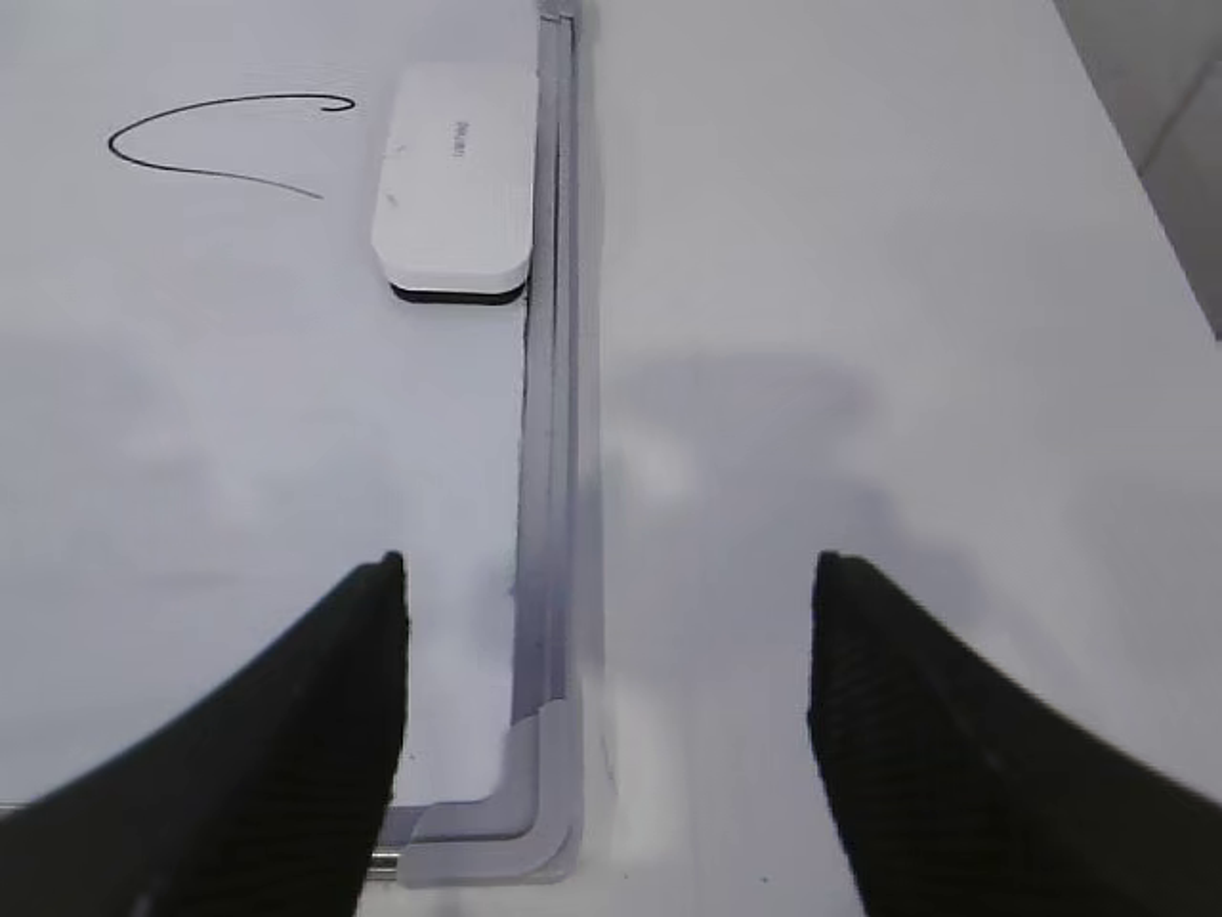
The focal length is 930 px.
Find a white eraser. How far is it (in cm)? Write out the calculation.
Pixel: (455, 190)
Edges: (381, 179), (531, 186)
Size in the image = sqrt((531 - 381)^2 + (186 - 179)^2) = 150 px
Physical size: about 6.0 cm
Distance = focal length * physical size / size in the image = 930 * 6.0 / 150 = 37.2 cm
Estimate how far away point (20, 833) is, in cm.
6.5
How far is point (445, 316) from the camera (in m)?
0.375
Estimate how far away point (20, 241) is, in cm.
38.3
